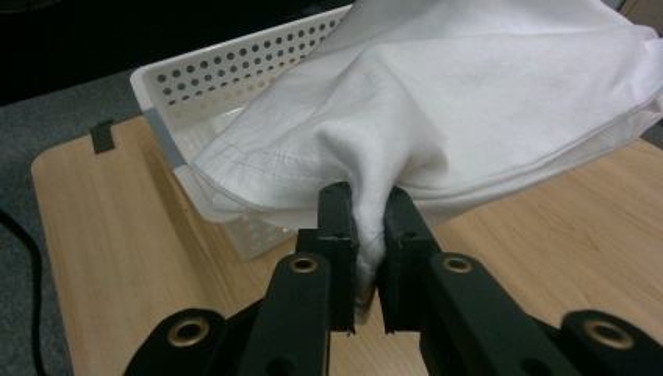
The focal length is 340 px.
[request] Where along the depth axis is the stitched hem at [266, 168], counting from the camera? A rough figure will do. Tell me briefly.
[reply] I'd say 12 centimeters.
[request] what is distance of the spot at [543, 342] to the camera
A rough figure will do. Tell me briefly.
[reply] I'd estimate 5 centimeters.
[request] Where along the depth axis is the basket at [227, 71], counting from the camera? A rough figure will do. Tell me briefly.
[reply] About 38 centimeters.
[request] Tell me how far into the scene the spot at [388, 104] sits, measured from the camera. A rough figure will do. Tell me briefly.
[reply] That's 10 centimeters.
[request] Compute the norm of the vector from the stitched hem at [266, 168] to the basket at [227, 71]. A rough figure will do. Tell me briefly.
[reply] They're about 30 centimeters apart.
[request] Compared with the spot at [358, 204], is the spot at [311, 110] closer to the camera? True or false?
[reply] False.
[request] Quick one: depth of the spot at [335, 93]? A rough figure will do. Tell me briefly.
[reply] The depth is 13 centimeters.
[request] Depth estimate for the spot at [416, 229], please. A rough figure will do. Tell me briefly.
[reply] It's about 8 centimeters away.
